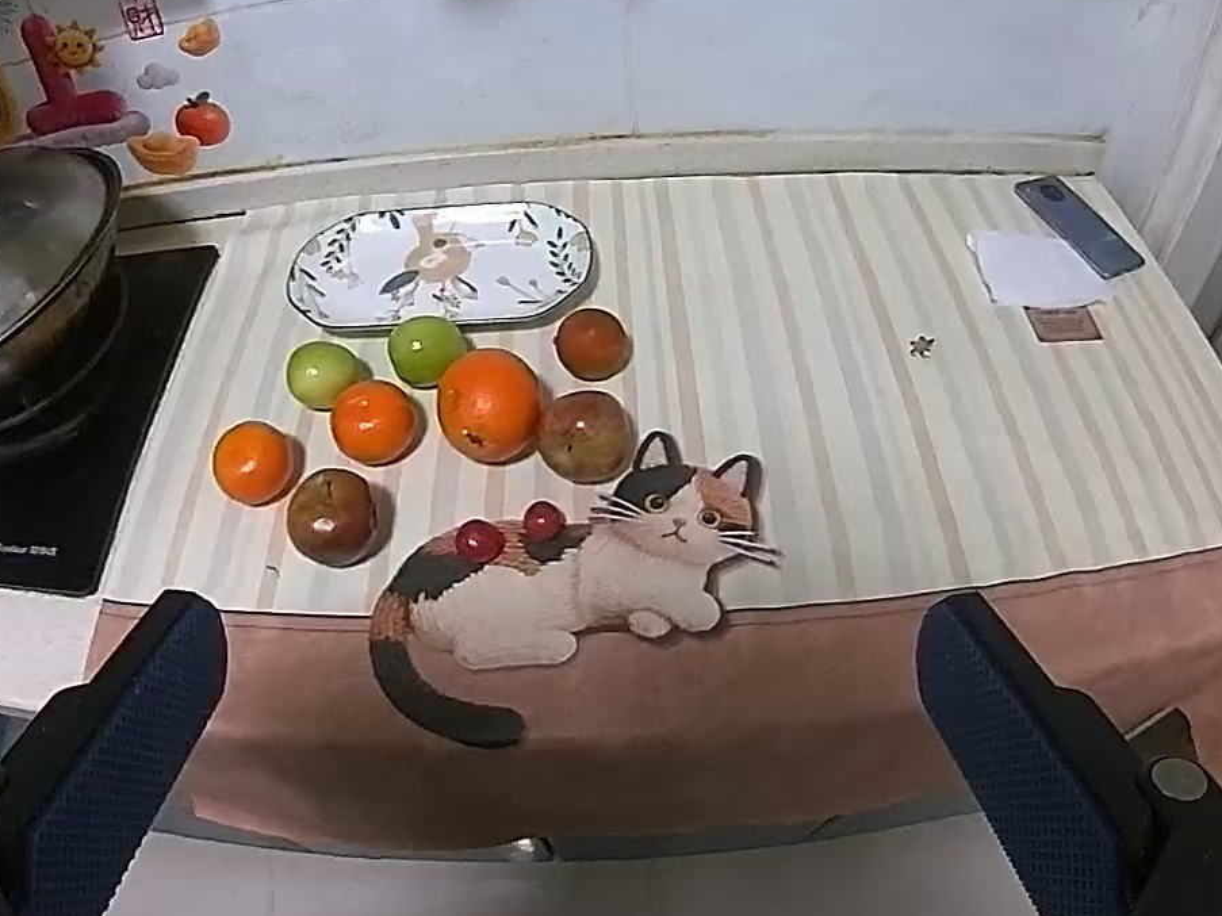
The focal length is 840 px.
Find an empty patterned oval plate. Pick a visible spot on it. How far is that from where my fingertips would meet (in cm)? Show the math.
Where the fingertips would meet: at (575, 589), depth ≈ 12.9 cm
Empty patterned oval plate: at (318, 259), depth ≈ 76.7 cm
Ahead = object depth - fingertip depth = 76.7 - 12.9 = 63.8 cm
Right of the fingertips ≈ -23.9 cm
Down from the fingertips ≈ -13.2 cm
Distance = sqrt(ahead^2 + right^2 + down^2) = sqrt(63.8^2 + (-23.9)^2 + (-13.2)^2) = 69.4 cm
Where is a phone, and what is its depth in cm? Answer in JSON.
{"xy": [1080, 225], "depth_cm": 76.2}
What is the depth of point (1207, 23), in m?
0.62
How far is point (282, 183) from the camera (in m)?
0.84
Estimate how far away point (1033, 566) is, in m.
0.52
